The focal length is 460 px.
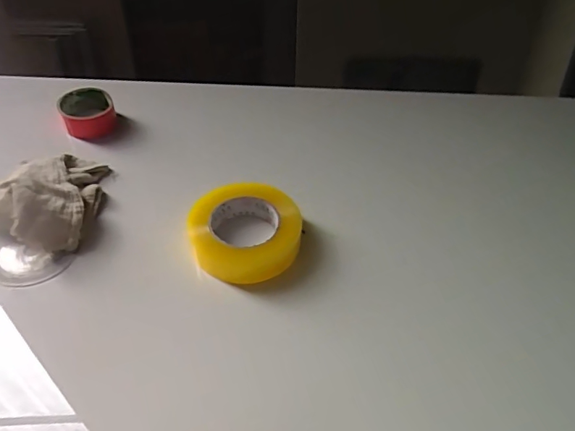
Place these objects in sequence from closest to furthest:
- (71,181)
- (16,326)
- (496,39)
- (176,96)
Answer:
(71,181) → (176,96) → (496,39) → (16,326)

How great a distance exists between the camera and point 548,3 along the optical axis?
1.017 metres

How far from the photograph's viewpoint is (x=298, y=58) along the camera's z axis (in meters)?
1.144

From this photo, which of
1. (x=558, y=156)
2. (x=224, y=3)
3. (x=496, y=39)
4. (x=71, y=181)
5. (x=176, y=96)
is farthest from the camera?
(x=224, y=3)

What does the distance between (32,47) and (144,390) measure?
1958mm

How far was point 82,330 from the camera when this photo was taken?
2470 millimetres

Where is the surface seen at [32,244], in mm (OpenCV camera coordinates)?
(-283, 33, 512)

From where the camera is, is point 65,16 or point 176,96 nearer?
point 176,96

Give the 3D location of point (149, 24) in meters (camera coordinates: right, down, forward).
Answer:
(-0.357, -0.494, 1.193)

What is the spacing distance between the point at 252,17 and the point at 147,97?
0.555 m

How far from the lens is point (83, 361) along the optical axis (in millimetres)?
2578

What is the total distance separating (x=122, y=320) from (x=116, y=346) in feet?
0.702

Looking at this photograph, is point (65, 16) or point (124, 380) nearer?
point (65, 16)

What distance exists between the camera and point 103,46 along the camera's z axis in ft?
3.867

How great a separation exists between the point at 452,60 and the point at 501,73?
11.5 cm

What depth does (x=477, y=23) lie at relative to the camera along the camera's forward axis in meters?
1.068

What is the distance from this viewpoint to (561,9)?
39.59 inches

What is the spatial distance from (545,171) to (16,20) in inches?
48.31

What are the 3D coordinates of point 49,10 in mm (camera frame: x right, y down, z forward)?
(-550, -475, 1065)

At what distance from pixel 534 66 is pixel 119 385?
7.854ft

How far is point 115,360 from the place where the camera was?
8.161 ft

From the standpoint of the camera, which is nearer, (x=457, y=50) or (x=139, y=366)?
(x=457, y=50)

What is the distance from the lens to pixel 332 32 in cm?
111.7
